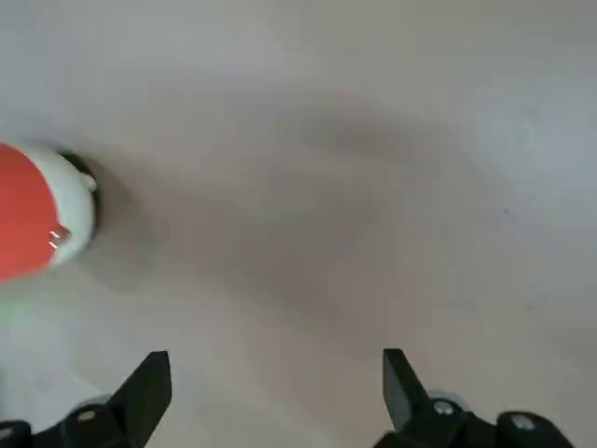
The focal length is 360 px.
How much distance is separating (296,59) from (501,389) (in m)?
0.420

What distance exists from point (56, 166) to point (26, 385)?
0.555 m

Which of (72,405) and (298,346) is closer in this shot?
(298,346)

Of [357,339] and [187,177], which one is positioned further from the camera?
[187,177]

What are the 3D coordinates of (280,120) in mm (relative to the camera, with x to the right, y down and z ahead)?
(-22, -120, 413)

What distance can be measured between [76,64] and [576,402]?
28.91 inches

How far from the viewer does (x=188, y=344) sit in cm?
55.0

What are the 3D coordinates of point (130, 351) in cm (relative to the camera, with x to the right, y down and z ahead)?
(-28.6, 21.3, 60.6)

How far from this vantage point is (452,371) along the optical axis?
40.1 centimetres

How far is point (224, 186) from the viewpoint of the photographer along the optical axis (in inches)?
18.16

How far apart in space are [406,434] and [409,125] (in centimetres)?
32.5

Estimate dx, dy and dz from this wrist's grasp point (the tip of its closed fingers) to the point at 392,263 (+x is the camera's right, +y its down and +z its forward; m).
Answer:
(0.111, -0.012, 0.245)

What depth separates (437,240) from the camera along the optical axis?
0.376 metres

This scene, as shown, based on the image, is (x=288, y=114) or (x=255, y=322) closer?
(x=288, y=114)

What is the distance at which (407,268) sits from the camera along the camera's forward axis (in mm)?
395

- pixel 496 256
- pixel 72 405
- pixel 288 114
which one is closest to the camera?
pixel 496 256

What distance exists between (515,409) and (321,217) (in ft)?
0.967

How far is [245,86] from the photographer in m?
0.420

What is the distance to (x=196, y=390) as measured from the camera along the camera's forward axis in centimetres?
56.6

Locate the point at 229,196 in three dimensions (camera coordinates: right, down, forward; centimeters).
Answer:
(-9.0, -3.7, 46.2)

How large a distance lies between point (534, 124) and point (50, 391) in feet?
3.048

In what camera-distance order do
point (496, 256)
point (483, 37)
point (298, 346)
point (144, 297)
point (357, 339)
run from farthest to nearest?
point (144, 297) → point (298, 346) → point (357, 339) → point (496, 256) → point (483, 37)

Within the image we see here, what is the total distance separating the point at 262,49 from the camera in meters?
0.402

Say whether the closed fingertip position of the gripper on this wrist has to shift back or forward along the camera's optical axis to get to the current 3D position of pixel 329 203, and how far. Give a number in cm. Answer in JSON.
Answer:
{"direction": "forward", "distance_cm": 25.7}

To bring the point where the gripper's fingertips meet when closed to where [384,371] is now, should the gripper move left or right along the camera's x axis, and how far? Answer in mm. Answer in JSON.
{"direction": "right", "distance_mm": 40}

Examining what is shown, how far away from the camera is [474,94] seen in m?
0.334

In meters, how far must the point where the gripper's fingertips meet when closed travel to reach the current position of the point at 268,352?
0.361
